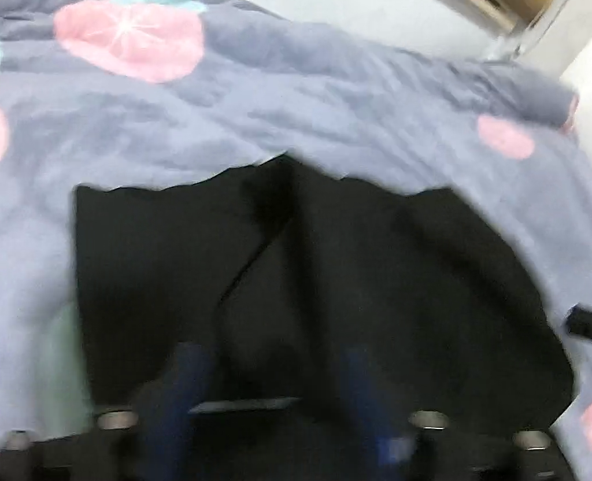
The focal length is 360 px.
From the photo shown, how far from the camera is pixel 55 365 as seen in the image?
0.625ft

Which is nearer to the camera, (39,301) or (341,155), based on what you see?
(39,301)

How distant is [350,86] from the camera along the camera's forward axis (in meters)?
0.524

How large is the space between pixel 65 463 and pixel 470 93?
0.816 metres

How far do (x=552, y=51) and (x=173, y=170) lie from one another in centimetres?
93.2

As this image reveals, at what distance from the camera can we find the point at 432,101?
23.79 inches

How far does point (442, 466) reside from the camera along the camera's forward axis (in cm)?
6.0

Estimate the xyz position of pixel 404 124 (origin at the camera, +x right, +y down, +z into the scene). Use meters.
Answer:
(0.175, -0.187, 0.535)

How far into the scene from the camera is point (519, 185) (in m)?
0.555

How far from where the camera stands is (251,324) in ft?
0.737

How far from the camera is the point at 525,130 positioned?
2.067 feet

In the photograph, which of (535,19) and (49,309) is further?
(535,19)

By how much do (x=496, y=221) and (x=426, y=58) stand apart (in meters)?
0.406

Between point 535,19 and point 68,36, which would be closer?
point 68,36

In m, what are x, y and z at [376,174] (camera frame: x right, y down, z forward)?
(0.104, -0.084, 0.446)

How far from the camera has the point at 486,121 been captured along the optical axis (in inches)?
24.92

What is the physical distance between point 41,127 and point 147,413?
32.9cm

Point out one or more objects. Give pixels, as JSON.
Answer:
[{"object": "black garment", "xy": [343, 267]}]
